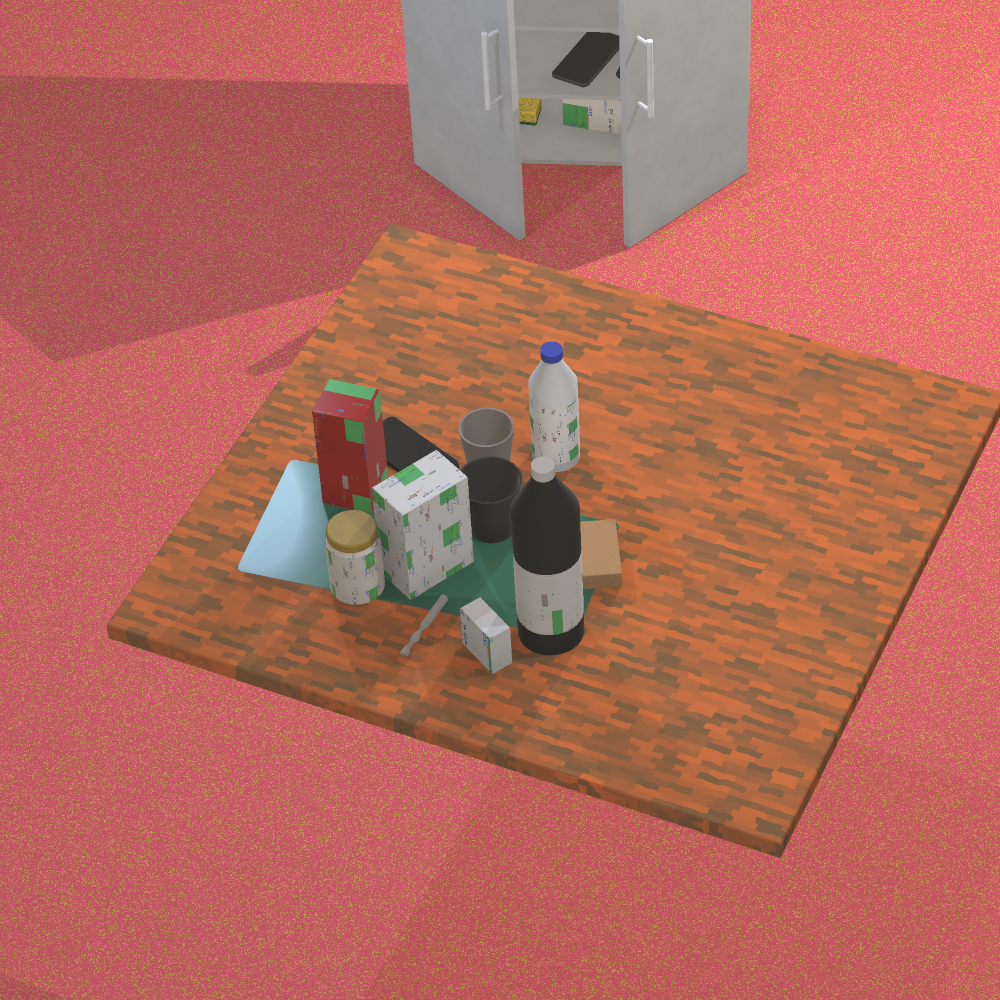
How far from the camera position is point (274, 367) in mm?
5886

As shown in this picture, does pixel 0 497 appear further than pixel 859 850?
Yes

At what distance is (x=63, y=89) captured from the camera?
6.441 metres

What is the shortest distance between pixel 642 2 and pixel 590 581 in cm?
153.2

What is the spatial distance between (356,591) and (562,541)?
1.121 feet

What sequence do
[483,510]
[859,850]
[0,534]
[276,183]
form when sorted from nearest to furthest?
1. [483,510]
2. [859,850]
3. [0,534]
4. [276,183]

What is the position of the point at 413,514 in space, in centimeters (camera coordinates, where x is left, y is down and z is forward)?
(11.2, 1.9, 440.1)

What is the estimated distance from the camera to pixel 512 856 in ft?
16.801

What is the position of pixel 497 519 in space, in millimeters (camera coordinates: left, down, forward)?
(3, 26, 4527)

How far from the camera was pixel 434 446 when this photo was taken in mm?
4692

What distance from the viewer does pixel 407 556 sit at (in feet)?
14.581

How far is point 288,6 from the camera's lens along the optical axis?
21.616 feet

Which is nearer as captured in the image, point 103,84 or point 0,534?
point 0,534

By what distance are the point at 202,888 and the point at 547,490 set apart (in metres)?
1.166

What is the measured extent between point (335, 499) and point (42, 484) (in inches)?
48.05

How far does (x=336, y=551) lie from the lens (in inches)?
174.65

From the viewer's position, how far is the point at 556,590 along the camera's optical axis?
14.232ft
